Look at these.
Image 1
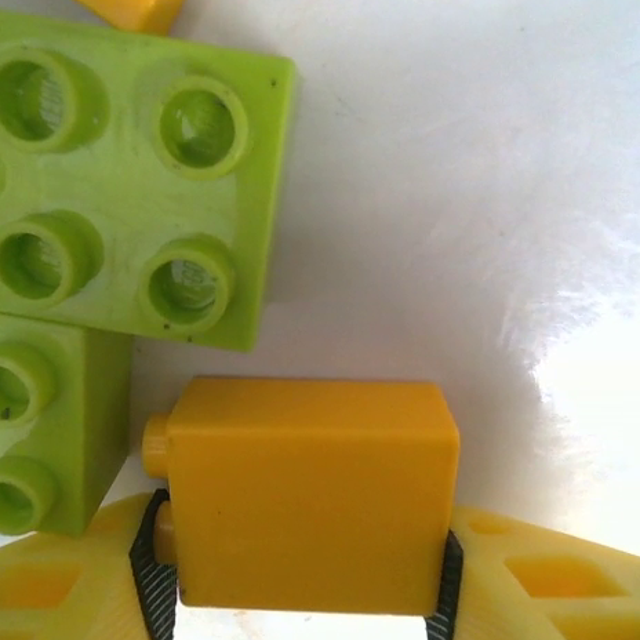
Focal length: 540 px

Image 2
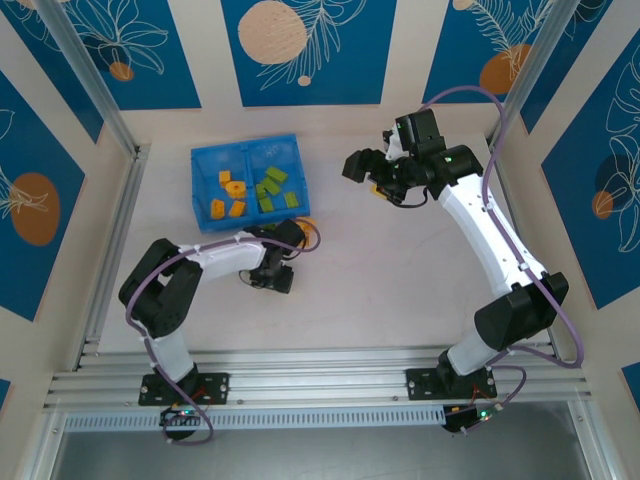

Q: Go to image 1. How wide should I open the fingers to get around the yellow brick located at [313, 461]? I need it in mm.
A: Around 37 millimetres
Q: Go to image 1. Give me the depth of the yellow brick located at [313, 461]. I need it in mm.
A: Around 69 millimetres
